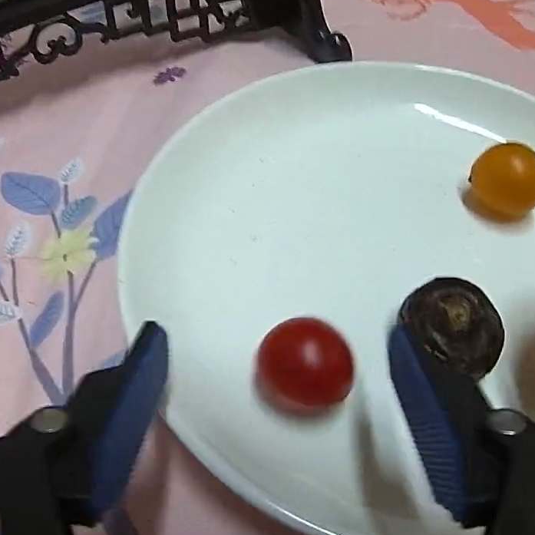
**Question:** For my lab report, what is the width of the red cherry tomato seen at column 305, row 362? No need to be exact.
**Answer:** 3 cm

